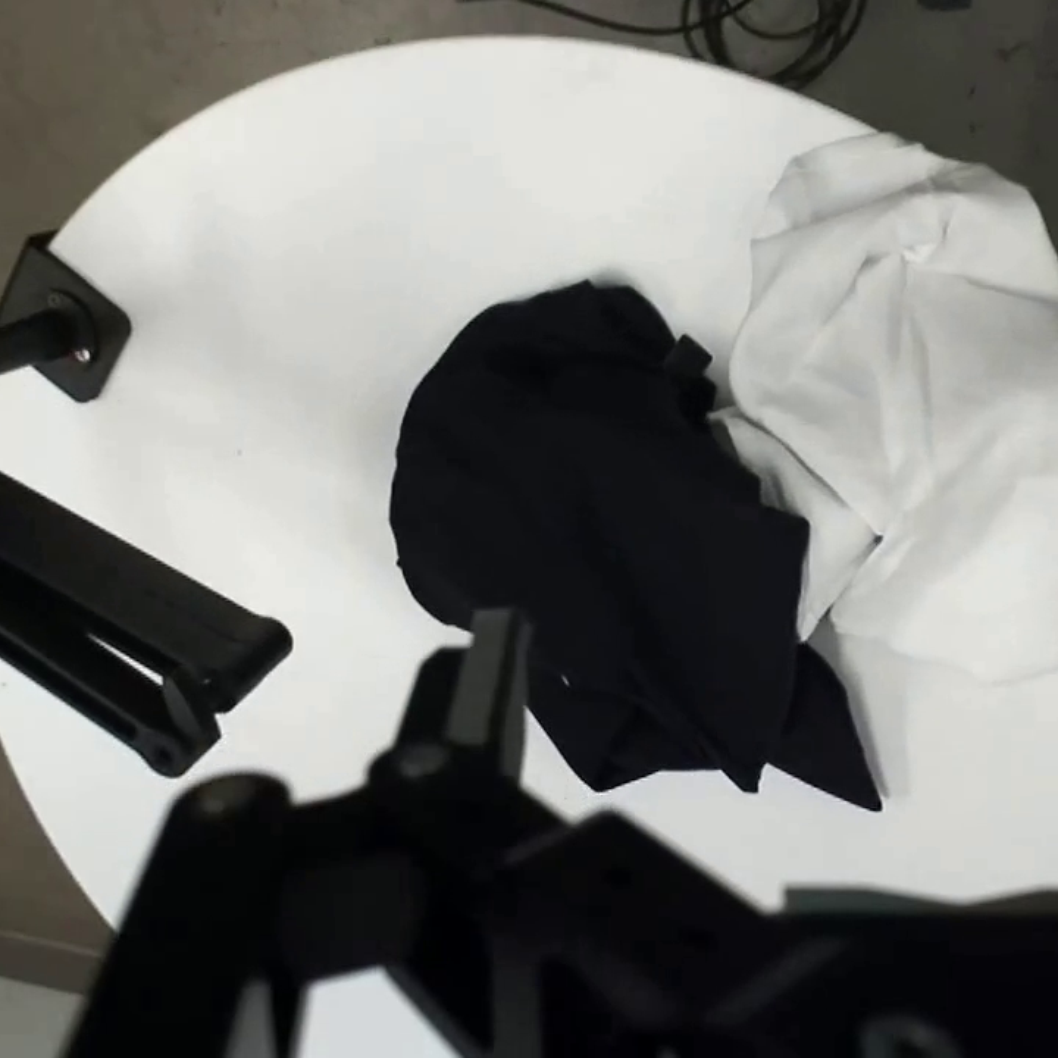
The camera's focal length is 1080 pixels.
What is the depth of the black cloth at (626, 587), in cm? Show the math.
Physical size ≈ 31.2 cm
Edge pixels: (470, 323), (746, 790)
Size in the image = √((746 − 470)² + (790 − 323)²) = 542 px
Depth = focal length × physical size / size in the image = 1080 × 31.2 / 542 = 62.2 cm
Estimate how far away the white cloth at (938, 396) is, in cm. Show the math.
Physical size ≈ 24.8 cm
Edge pixels: (858, 635), (1011, 184)
Size in the image = √((1011 − 858)² + (635 − 184)²) = 476 px
Depth = focal length × physical size / size in the image = 1080 × 24.8 / 476 = 56.3 cm
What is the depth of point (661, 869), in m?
0.093
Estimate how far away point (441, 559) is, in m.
0.618
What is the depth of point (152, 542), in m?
0.784
